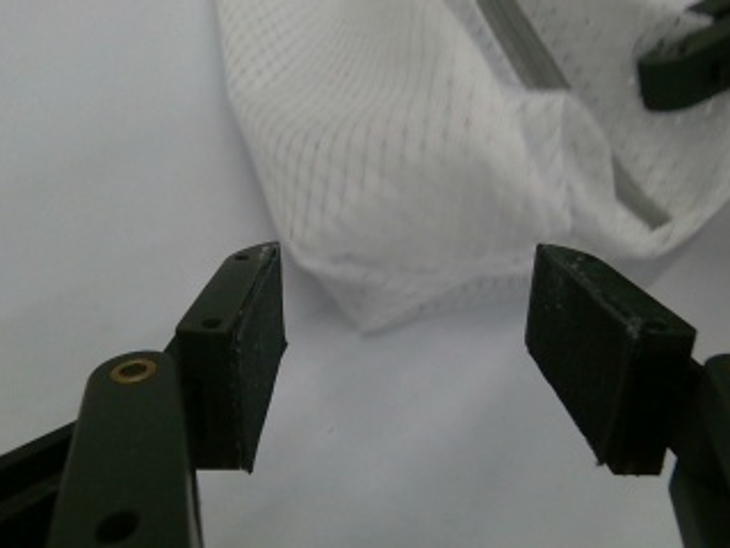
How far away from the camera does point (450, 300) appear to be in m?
0.198

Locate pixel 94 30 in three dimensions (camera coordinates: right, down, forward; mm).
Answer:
(-120, -108, 217)

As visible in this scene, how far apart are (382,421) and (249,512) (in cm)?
5.2

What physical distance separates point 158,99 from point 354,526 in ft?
0.605

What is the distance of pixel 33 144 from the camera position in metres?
0.185

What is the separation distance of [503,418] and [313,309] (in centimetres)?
8.2

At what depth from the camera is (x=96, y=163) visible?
18.9cm

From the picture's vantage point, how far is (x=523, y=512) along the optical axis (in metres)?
0.172

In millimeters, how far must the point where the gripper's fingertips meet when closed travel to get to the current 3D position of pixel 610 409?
50

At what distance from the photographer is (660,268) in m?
0.240

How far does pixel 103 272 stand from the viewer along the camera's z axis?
0.559 ft

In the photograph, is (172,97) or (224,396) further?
(172,97)

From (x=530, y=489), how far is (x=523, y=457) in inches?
0.43

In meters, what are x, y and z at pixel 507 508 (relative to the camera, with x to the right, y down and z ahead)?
(0.049, 0.081, 0.171)

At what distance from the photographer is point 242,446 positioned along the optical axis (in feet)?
0.247

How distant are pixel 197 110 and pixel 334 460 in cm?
15.4

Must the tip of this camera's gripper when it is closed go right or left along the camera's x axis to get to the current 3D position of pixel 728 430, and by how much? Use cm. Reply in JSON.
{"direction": "right", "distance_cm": 3.6}

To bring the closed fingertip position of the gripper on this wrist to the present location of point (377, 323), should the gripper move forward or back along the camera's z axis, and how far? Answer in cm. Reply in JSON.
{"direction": "forward", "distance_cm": 7.5}

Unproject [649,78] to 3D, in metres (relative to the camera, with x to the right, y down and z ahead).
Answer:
(0.098, -0.068, 0.172)

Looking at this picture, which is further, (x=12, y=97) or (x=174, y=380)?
(x=12, y=97)

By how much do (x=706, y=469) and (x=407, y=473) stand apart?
0.114 m

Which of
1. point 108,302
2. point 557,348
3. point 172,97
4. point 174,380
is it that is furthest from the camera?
point 172,97

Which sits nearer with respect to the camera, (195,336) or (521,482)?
(195,336)

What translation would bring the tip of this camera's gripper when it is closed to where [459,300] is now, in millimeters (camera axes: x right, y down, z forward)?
(30, 9, 88)

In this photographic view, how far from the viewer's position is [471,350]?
7.65 inches

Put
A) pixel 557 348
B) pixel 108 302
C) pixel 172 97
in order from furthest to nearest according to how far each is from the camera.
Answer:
pixel 172 97, pixel 108 302, pixel 557 348

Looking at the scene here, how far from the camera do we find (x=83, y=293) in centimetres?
16.6
